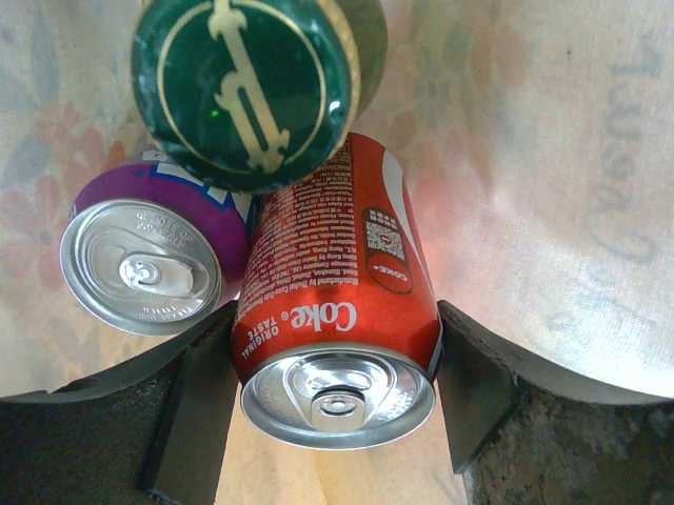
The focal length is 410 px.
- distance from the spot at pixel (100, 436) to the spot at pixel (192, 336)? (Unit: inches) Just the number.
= 1.9
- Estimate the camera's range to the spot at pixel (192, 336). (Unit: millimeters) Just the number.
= 110
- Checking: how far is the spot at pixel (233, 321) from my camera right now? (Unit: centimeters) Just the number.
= 13.2
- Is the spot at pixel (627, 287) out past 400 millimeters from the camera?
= no
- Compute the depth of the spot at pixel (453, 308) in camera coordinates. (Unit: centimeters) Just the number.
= 13.7
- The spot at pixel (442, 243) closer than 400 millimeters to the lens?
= yes
